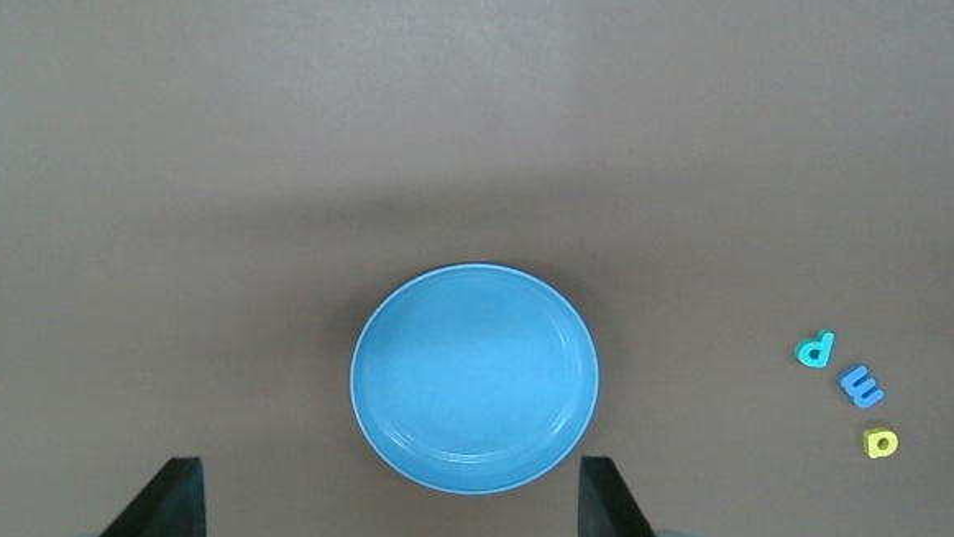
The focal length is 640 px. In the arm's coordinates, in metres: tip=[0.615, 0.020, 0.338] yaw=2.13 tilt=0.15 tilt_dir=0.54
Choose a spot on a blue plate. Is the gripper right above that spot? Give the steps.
Blue plate: pixel (475, 378)
Spot straight below the gripper: (421, 207)
Gap right in the image ≈ 0.042 m
Gap up in the image ≈ -0.143 m
Image right, in the arm's axes = (cos(yaw), sin(yaw)) = (cos(2.13), sin(2.13)) = (-0.531, 0.848)
Image up, in the arm's axes = (-sin(yaw), cos(yaw)) = (-0.848, -0.531)
Move = gap right · image right + gap up · image up = 0.042 · (-0.531, 0.848) + (-0.143) · (-0.848, -0.531) = (0.099, 0.112) m
Target = tip + move = (0.615, 0.020) + (0.099, 0.112) = (0.714, 0.132) m
Distance to move = √(0.099² + 0.112²) = 0.149 m
Lined up (within 0.02 m)? 0.149 ≥ 0.02, so no
